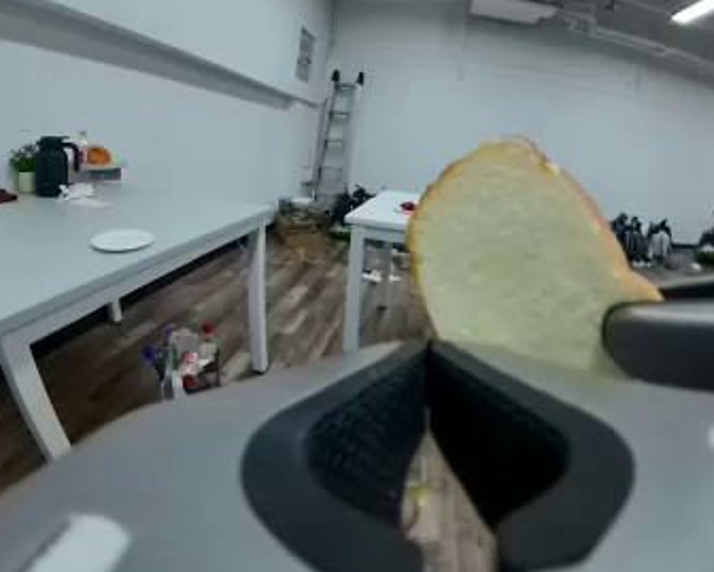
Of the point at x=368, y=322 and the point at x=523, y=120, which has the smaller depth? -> the point at x=368, y=322
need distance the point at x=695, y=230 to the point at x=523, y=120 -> 3.2m
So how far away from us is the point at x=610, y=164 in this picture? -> 3.1m
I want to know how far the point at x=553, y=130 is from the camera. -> 3.1m
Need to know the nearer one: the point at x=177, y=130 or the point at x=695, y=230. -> the point at x=177, y=130
